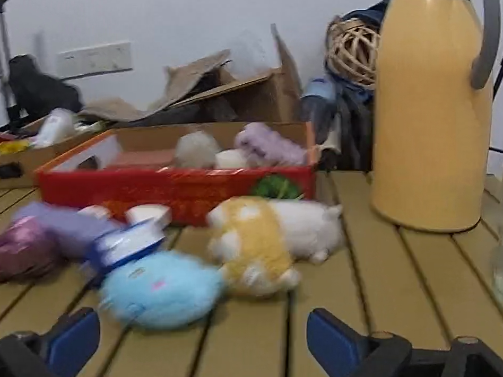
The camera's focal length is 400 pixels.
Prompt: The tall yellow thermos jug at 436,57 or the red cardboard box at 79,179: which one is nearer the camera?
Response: the tall yellow thermos jug

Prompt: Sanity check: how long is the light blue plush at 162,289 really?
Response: 3.5 inches

